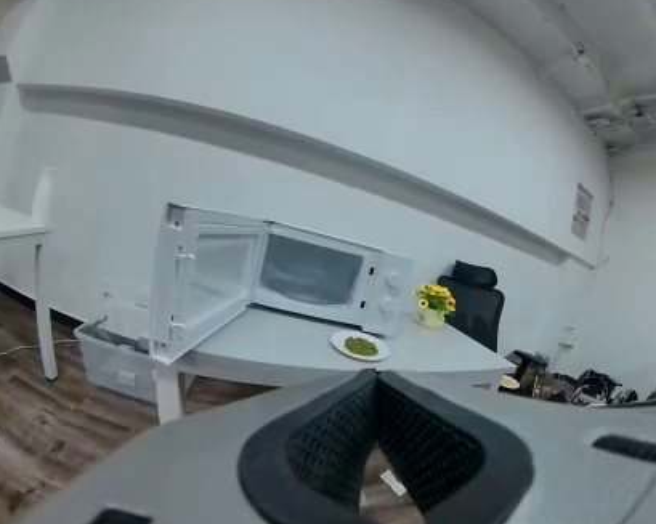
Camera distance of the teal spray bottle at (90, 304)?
Not in this picture.

